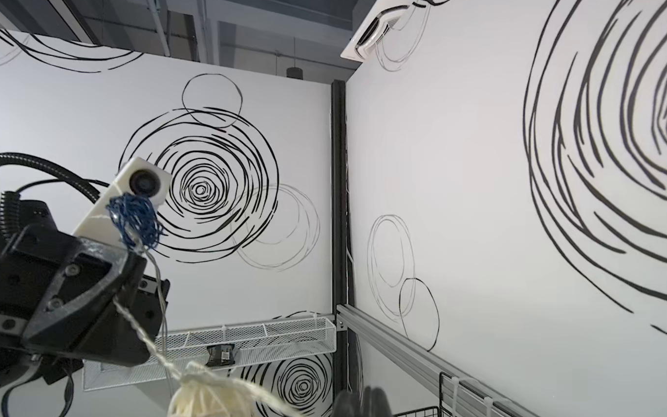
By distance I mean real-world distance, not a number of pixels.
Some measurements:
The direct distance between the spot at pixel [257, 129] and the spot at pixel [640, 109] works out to 69 centimeters.
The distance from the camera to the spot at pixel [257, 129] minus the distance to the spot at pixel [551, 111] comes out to 49 centimeters.
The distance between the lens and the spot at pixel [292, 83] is 82 centimeters.
